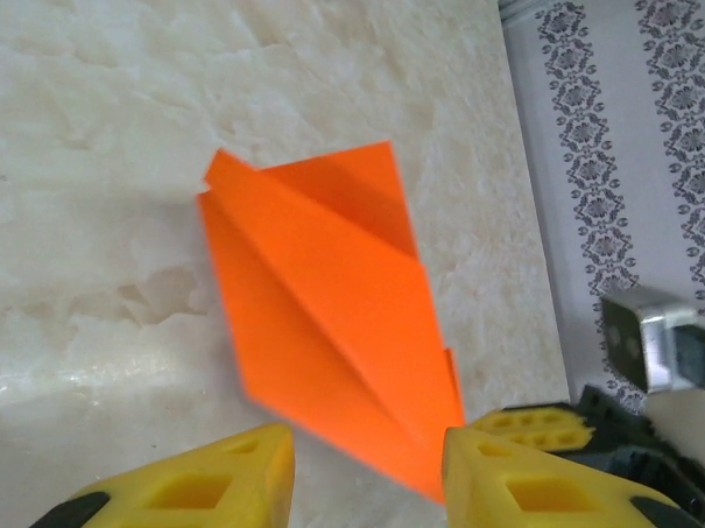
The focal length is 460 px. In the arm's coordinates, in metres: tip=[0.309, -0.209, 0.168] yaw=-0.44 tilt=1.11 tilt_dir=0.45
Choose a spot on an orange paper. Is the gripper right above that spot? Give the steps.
Orange paper: pixel (322, 276)
Spot straight below the gripper: (74, 437)
Gap right in the picture ≈ 0.055 m
Gap up in the picture ≈ 0.067 m
Picture right, in the arm's axes = (cos(yaw), sin(yaw)) = (cos(-0.44), sin(-0.44)) = (0.905, -0.426)
Picture up, in the arm's axes = (-sin(yaw), cos(yaw)) = (0.426, 0.905)
Move = gap right × picture right + gap up × picture up = 0.055 × (0.905, -0.426) + 0.067 × (0.426, 0.905) = (0.078, 0.037) m
New position = tip + move = (0.309, -0.209) + (0.078, 0.037) = (0.387, -0.172) m
Distance to move = √(0.078² + 0.037²) = 0.086 m
Lined up (within 0.02 m)? 0.086 ≥ 0.02, so no
